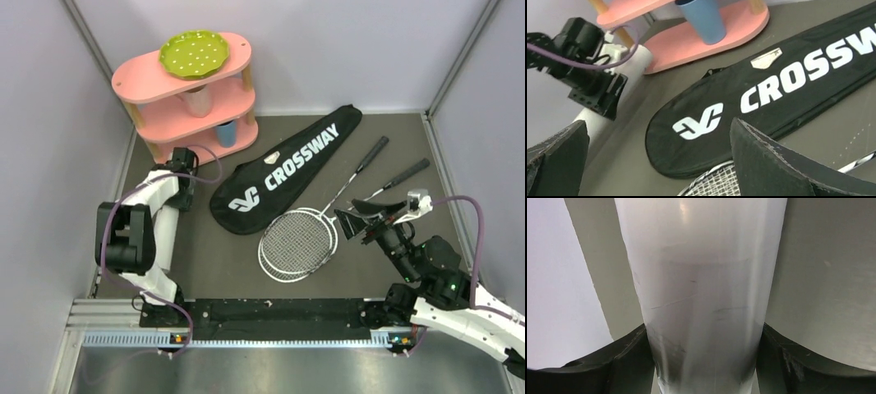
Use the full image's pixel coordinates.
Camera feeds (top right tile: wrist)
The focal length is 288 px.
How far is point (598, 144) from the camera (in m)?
0.703
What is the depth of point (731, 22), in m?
0.722
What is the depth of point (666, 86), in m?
0.726
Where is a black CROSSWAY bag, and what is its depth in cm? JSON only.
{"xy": [784, 91], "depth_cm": 51.2}
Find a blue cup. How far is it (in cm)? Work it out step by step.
Position in the image: (702, 14)
Edges: (691, 24), (718, 7)
Size in pixels = sqrt((718 - 691)**2 + (24 - 7)**2) = 32 px
Physical size ~ 7.0 cm
Depth = focal length * physical size / size in pixels = 288 * 7.0 / 32 = 63.0 cm
